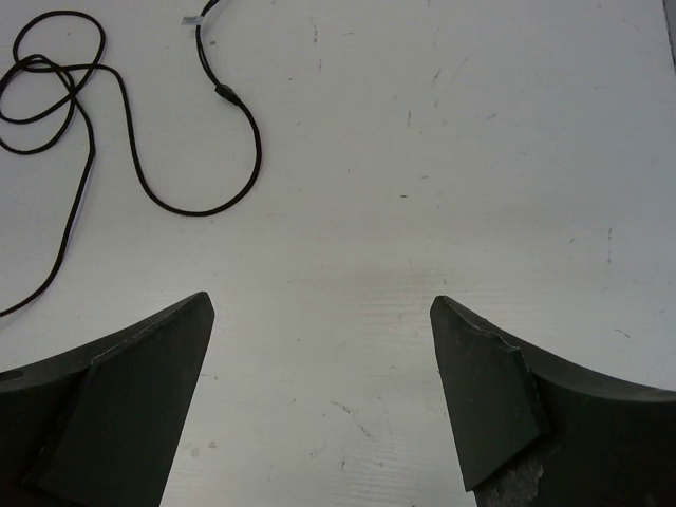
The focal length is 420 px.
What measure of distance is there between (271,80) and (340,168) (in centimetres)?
12.1

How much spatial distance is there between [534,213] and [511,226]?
0.02 metres

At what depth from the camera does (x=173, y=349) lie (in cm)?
11.6

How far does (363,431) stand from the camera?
0.918 feet

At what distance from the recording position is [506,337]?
10.6 cm

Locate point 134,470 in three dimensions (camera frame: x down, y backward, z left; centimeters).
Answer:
(4.9, -9.4, 4.7)

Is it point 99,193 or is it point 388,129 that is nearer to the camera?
point 388,129

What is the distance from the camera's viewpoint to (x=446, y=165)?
0.32m

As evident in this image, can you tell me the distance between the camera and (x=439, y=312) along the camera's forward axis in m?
0.14

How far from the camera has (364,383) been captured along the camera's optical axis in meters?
0.29

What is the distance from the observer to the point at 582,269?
10.68 inches

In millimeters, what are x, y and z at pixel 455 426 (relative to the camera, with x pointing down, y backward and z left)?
(50, -123, -35)

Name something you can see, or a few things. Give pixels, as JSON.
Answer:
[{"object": "cable", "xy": [257, 154]}]

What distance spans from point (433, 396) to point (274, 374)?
0.12 meters

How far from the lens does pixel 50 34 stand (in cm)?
49.4

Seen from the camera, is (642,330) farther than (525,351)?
Yes

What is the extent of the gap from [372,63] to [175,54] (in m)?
0.21

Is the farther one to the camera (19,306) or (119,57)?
(119,57)
